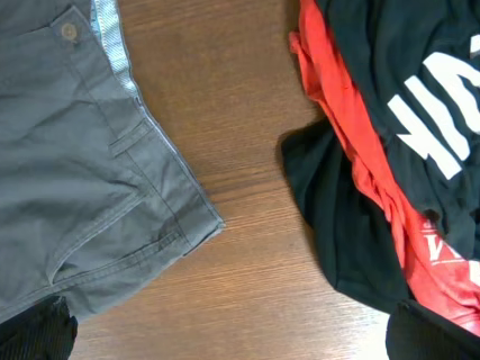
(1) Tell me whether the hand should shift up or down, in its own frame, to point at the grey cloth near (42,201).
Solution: down
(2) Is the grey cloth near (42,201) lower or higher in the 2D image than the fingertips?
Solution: higher
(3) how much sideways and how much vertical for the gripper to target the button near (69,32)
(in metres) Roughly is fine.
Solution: left: 0.16, up: 0.06
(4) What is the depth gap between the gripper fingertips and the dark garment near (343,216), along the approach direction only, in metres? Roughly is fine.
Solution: 0.22
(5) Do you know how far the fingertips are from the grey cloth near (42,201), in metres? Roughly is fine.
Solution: 0.32
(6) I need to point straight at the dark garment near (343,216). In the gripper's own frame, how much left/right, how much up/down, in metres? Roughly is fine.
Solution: right: 0.10, down: 0.09
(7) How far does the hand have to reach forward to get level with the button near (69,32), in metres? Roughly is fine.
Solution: 0.31
